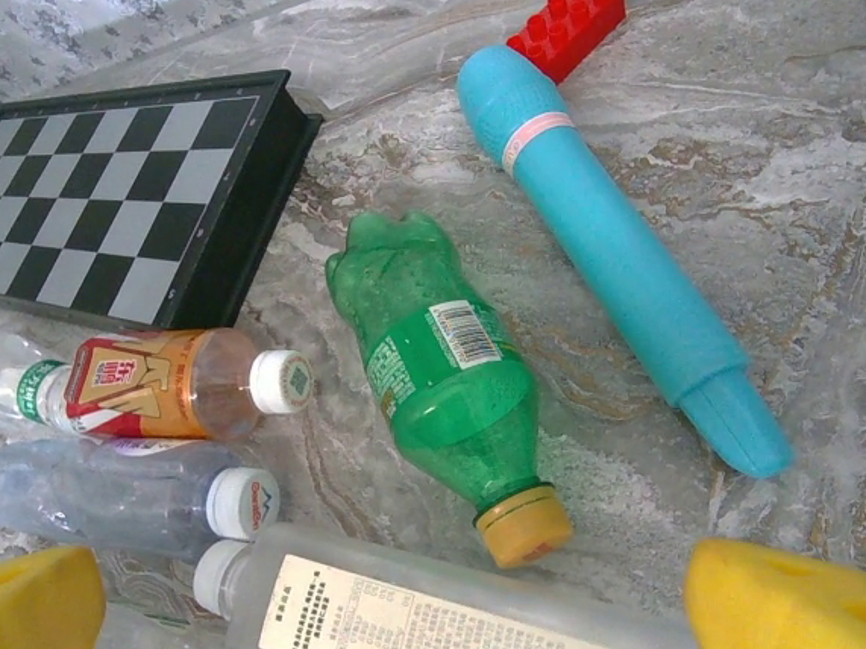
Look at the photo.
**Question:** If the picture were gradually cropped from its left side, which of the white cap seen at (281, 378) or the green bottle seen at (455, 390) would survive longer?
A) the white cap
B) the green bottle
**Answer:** B)

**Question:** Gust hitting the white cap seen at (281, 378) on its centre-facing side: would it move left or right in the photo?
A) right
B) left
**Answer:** B)

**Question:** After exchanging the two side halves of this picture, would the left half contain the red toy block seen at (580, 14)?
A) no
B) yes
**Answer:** B)

